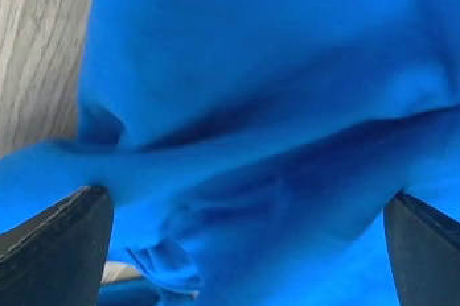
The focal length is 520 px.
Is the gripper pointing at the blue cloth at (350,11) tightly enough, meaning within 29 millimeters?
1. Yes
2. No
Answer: 2. No
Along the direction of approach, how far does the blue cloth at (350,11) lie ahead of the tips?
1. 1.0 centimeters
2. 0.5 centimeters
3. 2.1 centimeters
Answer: 3. 2.1 centimeters
